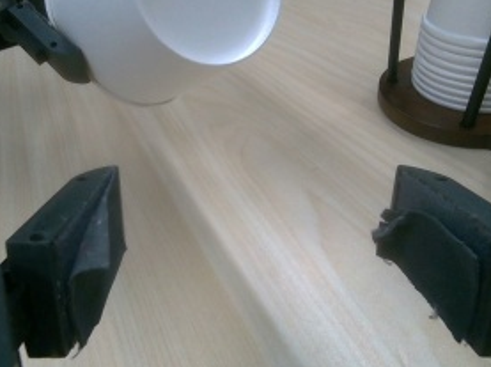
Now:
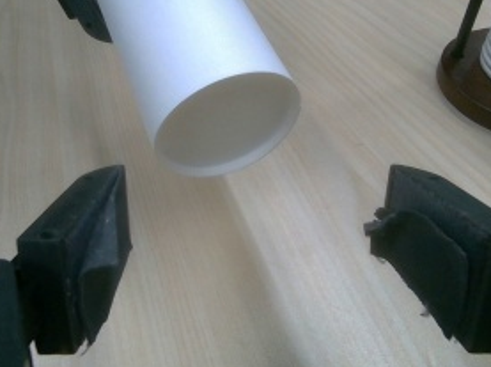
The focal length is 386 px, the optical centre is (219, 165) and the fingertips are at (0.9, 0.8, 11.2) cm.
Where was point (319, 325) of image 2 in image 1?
[292, 340]
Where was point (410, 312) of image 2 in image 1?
[378, 316]
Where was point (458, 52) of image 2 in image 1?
[392, 78]
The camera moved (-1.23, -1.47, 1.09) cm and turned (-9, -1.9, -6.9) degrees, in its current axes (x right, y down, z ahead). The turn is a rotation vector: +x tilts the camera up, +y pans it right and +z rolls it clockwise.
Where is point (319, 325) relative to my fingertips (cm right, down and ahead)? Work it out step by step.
In image 1: (292, 340)
Lens distortion: small
With the camera's turn undone = (292, 340) rotated by (9, 1.9, 6.9) degrees = (284, 280)
Parallax in y = 280 - 325 = -45 px
Pixels from centre = 280 - 165 = 115 px
Depth = (focal length * move down - pixels from centre * move ahead) / parallax = (386 * (-1.47) - 115 * 1.09) / (-45) = (-567.42 - 125.35) / (-45) = -692.77 / (-45) = 15.4 cm
Right of the camera = (x - centre x) * depth / focal length = (319 - 219) * 15.4 / 386 = 4.0 cm
Down from the camera = (y - centre y) * depth / focal length = (325 - 165) * 15.4 / 386 = 6.4 cm
Offset = (right, down, depth) - fingertips = (4.0, 6.4, 15.4) - (0.9, 0.8, 11.2) = (3.1, 5.6, 4.2) cm
Between the fingers? no
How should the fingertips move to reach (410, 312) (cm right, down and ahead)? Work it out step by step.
In image 1: (378, 316)
Lens distortion: small
With the camera's turn undone = (378, 316) rotated by (9, 1.9, 6.9) degrees = (370, 269)
Parallax in y = 269 - 312 = -43 px
Pixels from centre = 269 - 165 = 104 px
Depth = (focal length * move down - pixels from centre * move ahead) / parallax = (386 * (-1.47) - 104 * 1.09) / (-43) = (-567.42 - 113.36) / (-43) = -680.78 / (-43) = 15.8 cm
Right of the camera = (x - centre x) * depth / focal length = (410 - 219) * 15.8 / 386 = 7.8 cm
Down from the camera = (y - centre y) * depth / focal length = (312 - 165) * 15.8 / 386 = 6.0 cm
Offset = (right, down, depth) - fingertips = (7.8, 6.0, 15.8) - (0.9, 0.8, 11.2) = (6.9, 5.2, 4.6) cm
Between the fingers? no
